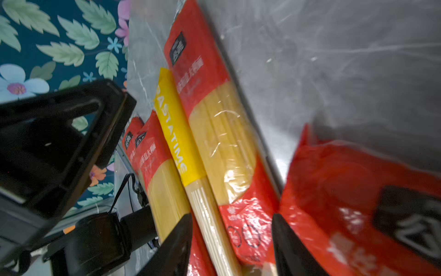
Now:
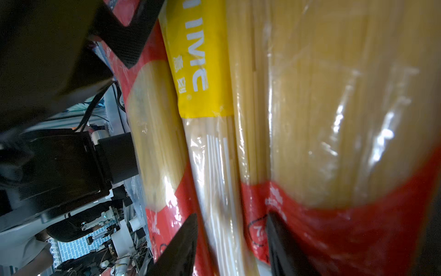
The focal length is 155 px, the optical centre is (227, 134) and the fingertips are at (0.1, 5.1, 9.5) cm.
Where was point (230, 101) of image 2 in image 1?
[201, 170]
